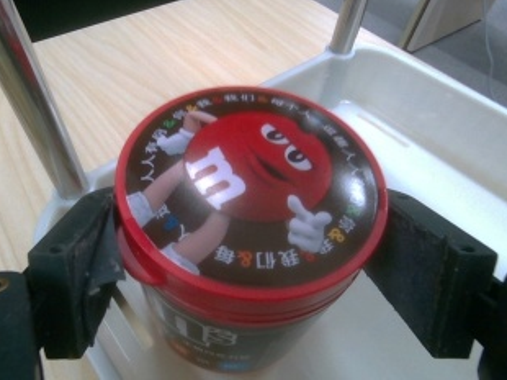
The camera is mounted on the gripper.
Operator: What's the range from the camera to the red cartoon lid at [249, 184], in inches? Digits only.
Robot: 3.2
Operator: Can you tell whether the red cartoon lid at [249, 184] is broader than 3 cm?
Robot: Yes.
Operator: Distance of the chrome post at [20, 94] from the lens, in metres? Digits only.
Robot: 0.099
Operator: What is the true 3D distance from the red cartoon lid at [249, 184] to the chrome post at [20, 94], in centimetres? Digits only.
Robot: 6.9
